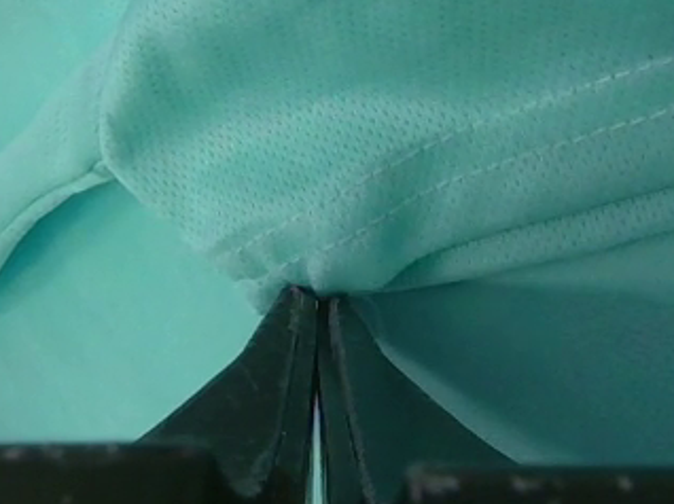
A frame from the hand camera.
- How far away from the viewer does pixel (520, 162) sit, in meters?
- 0.118 m.
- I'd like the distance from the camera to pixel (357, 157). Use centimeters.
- 12.6 cm.
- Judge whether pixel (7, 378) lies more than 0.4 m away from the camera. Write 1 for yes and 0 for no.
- 0
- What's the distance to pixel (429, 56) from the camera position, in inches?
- 4.5 in.
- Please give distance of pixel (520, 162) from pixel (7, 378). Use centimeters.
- 17.1 cm.
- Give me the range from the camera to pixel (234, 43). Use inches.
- 4.8 in.
